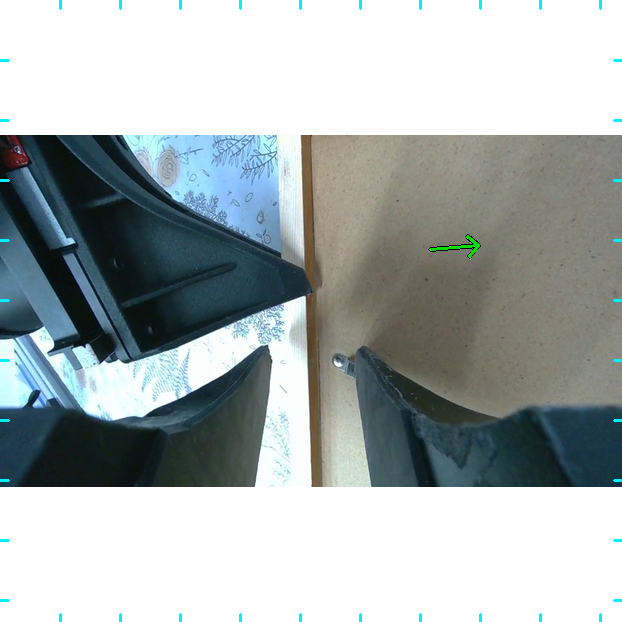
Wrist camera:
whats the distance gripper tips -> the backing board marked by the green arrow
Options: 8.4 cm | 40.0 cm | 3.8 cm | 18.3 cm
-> 8.4 cm
